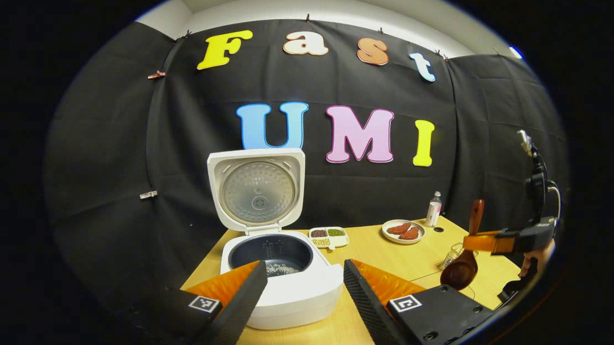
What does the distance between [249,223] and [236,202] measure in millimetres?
81

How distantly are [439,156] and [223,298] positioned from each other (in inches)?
47.23

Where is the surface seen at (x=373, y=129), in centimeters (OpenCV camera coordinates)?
(32.2, -24.1, 79.9)

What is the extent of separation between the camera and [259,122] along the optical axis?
2.460 feet

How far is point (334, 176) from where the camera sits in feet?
2.70

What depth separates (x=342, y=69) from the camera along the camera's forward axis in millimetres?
735

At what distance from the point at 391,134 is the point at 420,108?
302 millimetres

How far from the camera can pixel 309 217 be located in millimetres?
844

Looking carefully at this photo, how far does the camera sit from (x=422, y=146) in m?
0.84

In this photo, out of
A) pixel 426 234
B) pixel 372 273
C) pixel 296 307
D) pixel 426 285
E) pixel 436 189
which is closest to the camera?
pixel 372 273

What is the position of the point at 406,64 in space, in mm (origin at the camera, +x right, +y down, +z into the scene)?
(603, -752, 749)

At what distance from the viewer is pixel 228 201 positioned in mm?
415

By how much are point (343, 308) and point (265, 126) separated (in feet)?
2.64

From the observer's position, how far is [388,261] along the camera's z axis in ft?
1.60

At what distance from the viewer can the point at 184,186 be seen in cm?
74.9

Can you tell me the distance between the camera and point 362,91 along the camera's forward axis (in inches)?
30.04

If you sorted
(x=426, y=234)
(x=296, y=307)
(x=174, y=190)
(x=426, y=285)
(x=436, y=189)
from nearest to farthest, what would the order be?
(x=296, y=307) < (x=426, y=285) < (x=426, y=234) < (x=174, y=190) < (x=436, y=189)

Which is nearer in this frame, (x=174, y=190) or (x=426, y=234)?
(x=426, y=234)

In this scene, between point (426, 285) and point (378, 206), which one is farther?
point (378, 206)

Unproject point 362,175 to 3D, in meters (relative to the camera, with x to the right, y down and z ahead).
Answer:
(0.272, 0.015, 0.835)

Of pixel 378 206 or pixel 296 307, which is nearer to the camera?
pixel 296 307

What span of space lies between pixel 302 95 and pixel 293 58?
250 millimetres

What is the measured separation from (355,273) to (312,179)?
0.71 m
